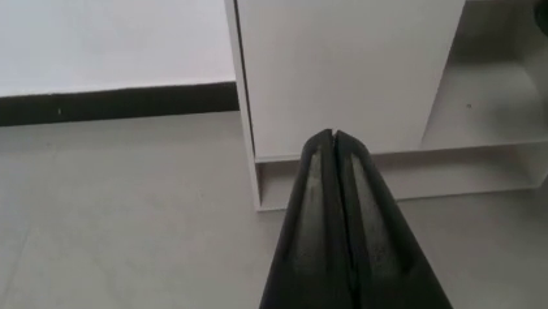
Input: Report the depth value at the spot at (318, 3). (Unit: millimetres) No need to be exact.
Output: 474 mm
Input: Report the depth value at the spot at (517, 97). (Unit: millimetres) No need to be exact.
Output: 720 mm
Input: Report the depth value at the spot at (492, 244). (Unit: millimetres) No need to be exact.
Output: 708 mm
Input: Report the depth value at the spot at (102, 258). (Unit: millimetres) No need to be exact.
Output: 706 mm
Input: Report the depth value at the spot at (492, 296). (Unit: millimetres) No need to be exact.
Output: 648 mm
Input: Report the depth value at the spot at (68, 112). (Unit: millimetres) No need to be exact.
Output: 874 mm
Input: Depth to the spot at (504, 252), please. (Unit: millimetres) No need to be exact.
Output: 699 mm
